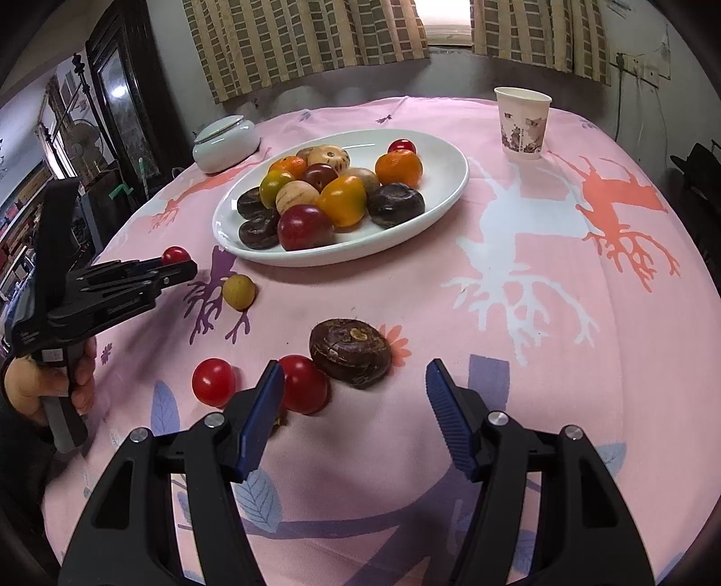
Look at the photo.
Input: The paper cup at (522, 108) and the red tomato at (306, 385): distance?
a) 13 in
b) 24 in
Output: a)
Input: The white jar at (231, 139) and the dark fruit at (349, 350): distance?
a) 3 in
b) 5 in
c) 10 in
d) 19 in
Output: d)
Input: How far does the camera sit from the white jar?
a) 8 in
b) 16 in
Output: b)
Input: The dark fruit at (349, 350) is how far from the camera?
a) 5 in
b) 9 in
Output: a)
